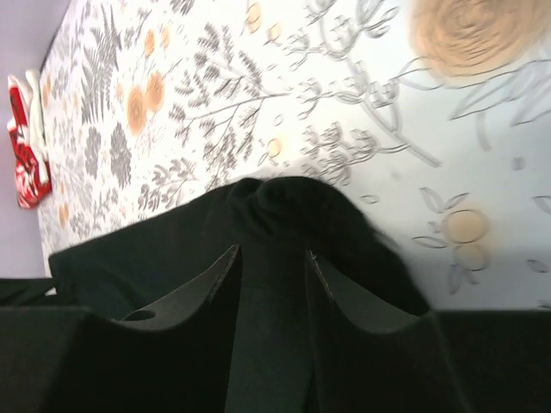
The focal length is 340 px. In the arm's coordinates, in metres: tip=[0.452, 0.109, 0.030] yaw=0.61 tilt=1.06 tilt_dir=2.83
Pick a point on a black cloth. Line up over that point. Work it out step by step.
Black cloth: at (278, 218)
Going straight down, the gripper lands at: (295, 249)
Error right in the image ≈ -0.007 m
Error up in the image ≈ 0.014 m
Image right, in the arm's axes = (cos(yaw), sin(yaw)) = (cos(0.61), sin(0.61)) = (0.820, 0.573)
Image up, in the arm's axes = (-sin(yaw), cos(yaw)) = (-0.573, 0.820)
Move = error right · image right + error up · image up = -0.007 · (0.820, 0.573) + 0.014 · (-0.573, 0.820) = (-0.014, 0.007) m
New position = tip + move = (0.452, 0.109) + (-0.014, 0.007) = (0.438, 0.116) m
Length of the move = √((-0.014)² + 0.007²) = 0.016 m
Already lined up (within 0.02 m)? 0.016 < 0.02, so yes
